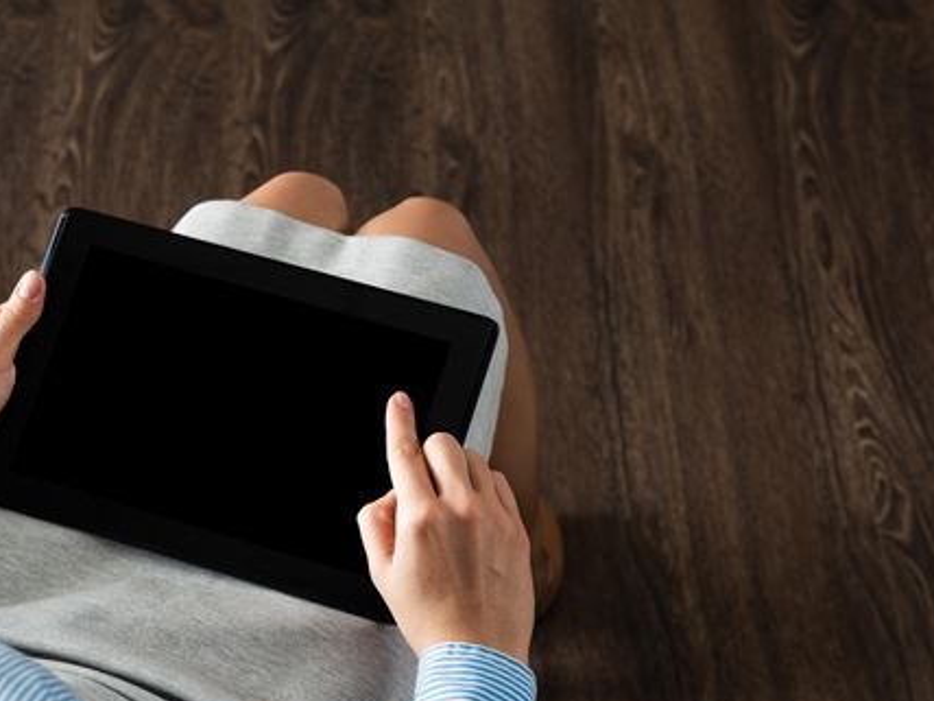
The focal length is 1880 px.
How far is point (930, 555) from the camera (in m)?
1.506
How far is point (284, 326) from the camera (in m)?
1.092
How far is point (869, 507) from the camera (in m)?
1.533
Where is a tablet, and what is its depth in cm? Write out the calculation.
Position in the image: (221, 402)
Opposite edges: (16, 389), (470, 420)
Size in the image = sqrt((470 - 16)^2 + (420 - 389)^2) = 455 px
Actual size ≈ 26.3 cm
Depth = focal length * actual size / size in the image = 1880 * 26.3 / 455 = 108.7 cm
